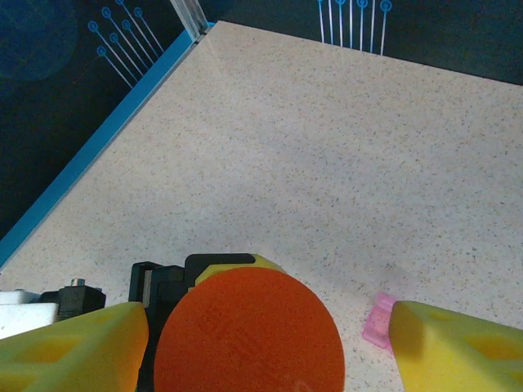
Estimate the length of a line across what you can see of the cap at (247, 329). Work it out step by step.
Real size: about 4.8 cm
Endpoints: (163, 329), (337, 329)
Apparent size = 337 - 163 = 174 px
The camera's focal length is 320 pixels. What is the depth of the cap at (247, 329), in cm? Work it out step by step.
Distance from the camera = focal length * real size / apparent size = 320 * 4.8 / 174 = 8.8 cm
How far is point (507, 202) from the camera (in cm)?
38.0
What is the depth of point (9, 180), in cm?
56.0
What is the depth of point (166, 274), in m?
0.180
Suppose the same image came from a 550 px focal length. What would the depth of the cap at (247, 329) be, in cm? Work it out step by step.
Distance from the camera = focal length * real size / apparent size = 550 * 4.8 / 174 = 15.2 cm
